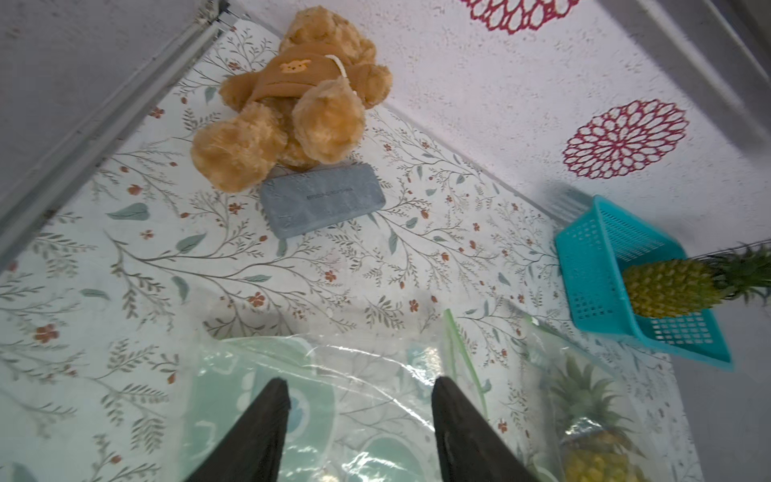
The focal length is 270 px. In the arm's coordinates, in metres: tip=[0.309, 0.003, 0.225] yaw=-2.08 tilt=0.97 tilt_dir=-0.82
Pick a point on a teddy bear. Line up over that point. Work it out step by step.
Teddy bear: pixel (301, 103)
Going straight down, the gripper lands at: (279, 378)
Gap right in the image ≈ -0.026 m, ignoring height (the point only appears right of the landing spot because of the viewpoint)
Gap up in the image ≈ 0.213 m
Image right, in the arm's axes = (cos(yaw), sin(yaw)) = (cos(-2.08), sin(-2.08)) = (-0.487, -0.873)
Image up, in the arm's axes = (-sin(yaw), cos(yaw)) = (0.873, -0.487)
Move = gap right * image right + gap up * image up = -0.026 * (-0.487, -0.873) + 0.213 * (0.873, -0.487) = (0.199, -0.081) m
Target = tip + move = (0.309, 0.003) + (0.199, -0.081) = (0.508, -0.078) m
Length of the move = sqrt(0.199^2 + (-0.081)^2) = 0.215 m
Lined up to begin with (within 0.02 m)? 0.215 >= 0.02, so no
